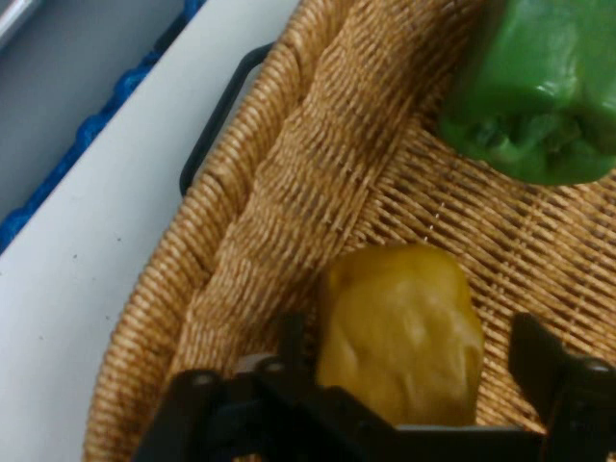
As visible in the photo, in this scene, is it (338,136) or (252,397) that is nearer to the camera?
(252,397)

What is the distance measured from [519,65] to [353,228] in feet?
0.279

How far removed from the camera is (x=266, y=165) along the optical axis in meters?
0.194

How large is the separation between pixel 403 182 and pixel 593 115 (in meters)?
0.075

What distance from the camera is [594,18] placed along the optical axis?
186 mm

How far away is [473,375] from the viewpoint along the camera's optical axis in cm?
17.5

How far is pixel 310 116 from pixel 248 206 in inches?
1.70

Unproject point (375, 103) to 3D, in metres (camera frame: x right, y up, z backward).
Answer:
(0.027, 0.051, -0.236)

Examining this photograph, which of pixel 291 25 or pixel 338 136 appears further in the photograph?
pixel 338 136

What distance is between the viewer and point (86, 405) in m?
0.239

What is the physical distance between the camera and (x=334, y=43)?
0.669 ft

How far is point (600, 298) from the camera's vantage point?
22.9cm

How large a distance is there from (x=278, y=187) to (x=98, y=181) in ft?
0.319

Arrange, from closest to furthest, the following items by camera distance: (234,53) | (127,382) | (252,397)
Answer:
(252,397) < (127,382) < (234,53)

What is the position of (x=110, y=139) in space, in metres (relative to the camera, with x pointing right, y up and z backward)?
(-0.090, 0.041, -0.265)

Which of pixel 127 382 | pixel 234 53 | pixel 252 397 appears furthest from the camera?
pixel 234 53

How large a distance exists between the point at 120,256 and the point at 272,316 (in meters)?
0.080

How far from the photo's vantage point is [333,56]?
0.680 feet

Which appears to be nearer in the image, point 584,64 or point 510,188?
point 584,64

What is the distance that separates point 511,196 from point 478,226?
0.019 metres

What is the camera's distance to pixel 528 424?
21.7 centimetres

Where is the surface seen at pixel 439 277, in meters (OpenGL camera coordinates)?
(0.041, -0.015, -0.185)

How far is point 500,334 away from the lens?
0.226 meters
